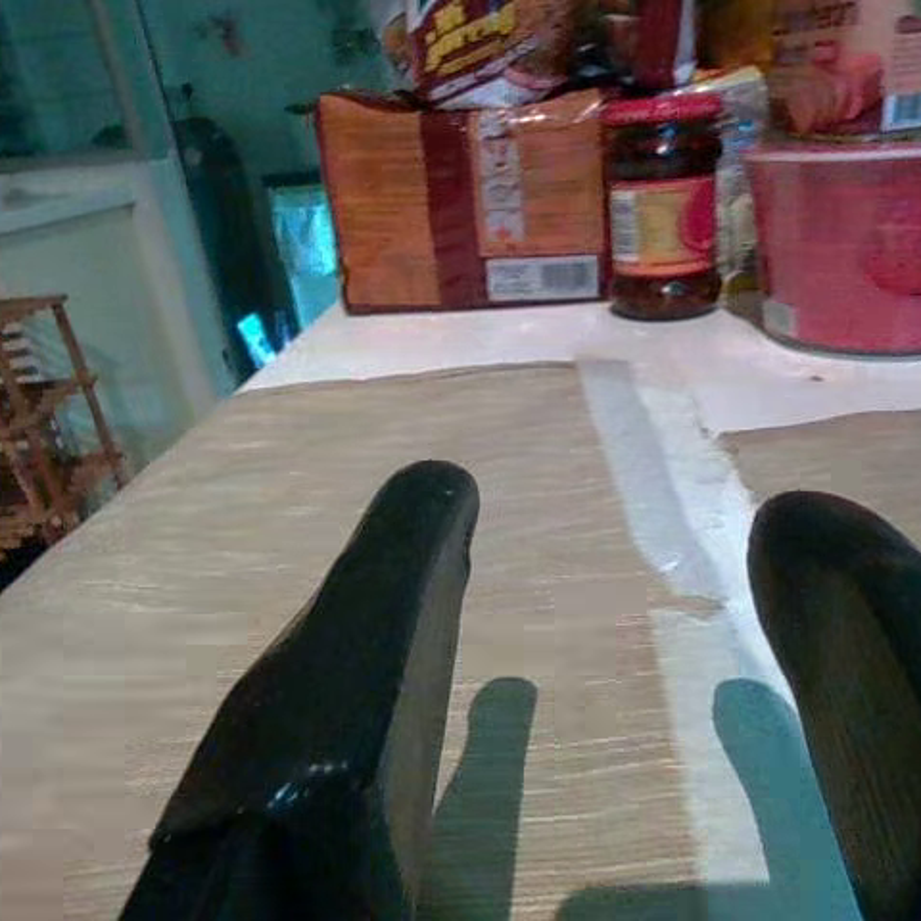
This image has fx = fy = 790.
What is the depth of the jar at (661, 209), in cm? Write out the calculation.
Actual span ≈ 10.6 cm
Edges: (661, 98), (661, 319)
Span in pixels = 319 - 98 = 221 px
Distance = focal length · actual span / span in pixels = 790 · 10.6 / 221 = 37.9 cm
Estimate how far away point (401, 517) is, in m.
0.088
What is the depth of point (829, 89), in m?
0.339
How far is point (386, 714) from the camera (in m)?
0.062
